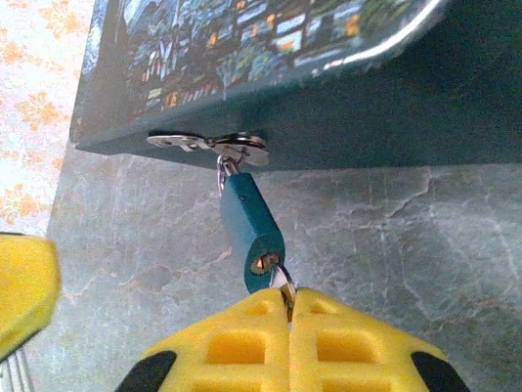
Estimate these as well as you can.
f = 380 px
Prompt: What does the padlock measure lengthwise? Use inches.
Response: roughly 1.4 in

